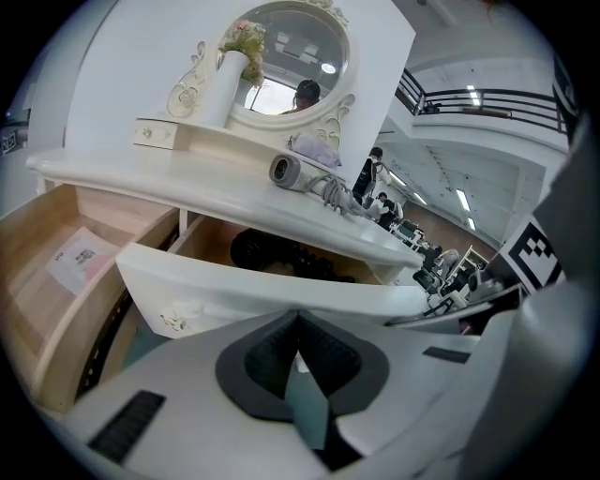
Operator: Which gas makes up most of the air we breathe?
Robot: Nitrogen
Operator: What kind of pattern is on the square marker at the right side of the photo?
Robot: A blocky black and white pattern
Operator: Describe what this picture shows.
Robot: A gripper's wide-angle camera looks at a white dressing table with an oval mirror, a vase of flowers and open drawers, with a large room and an upper-level railing behind it.
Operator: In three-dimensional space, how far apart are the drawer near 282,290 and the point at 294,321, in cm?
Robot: 2.7
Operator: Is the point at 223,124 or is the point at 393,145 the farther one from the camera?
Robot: point at 393,145
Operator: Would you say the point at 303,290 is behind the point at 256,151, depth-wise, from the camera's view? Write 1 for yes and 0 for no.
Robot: 0
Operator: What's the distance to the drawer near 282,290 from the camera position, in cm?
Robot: 11.2
